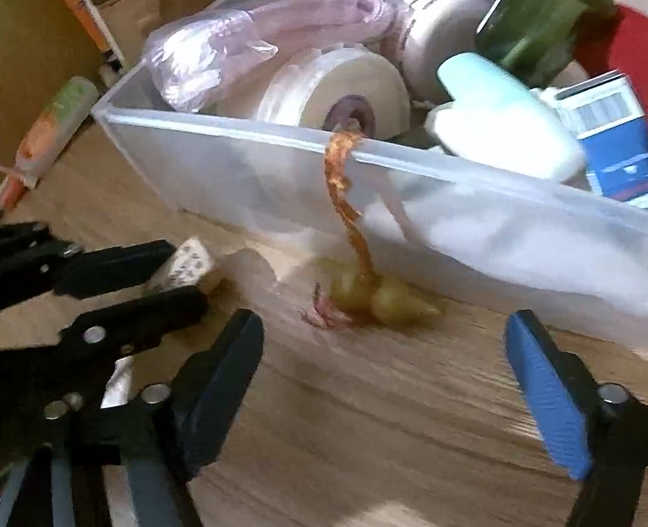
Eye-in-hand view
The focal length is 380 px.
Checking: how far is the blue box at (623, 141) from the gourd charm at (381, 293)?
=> I get 9.5 centimetres.
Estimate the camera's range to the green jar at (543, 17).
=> Somewhere near 9.6 centimetres.
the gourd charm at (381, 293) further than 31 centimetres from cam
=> no
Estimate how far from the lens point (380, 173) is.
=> Looks like 8.5 centimetres.
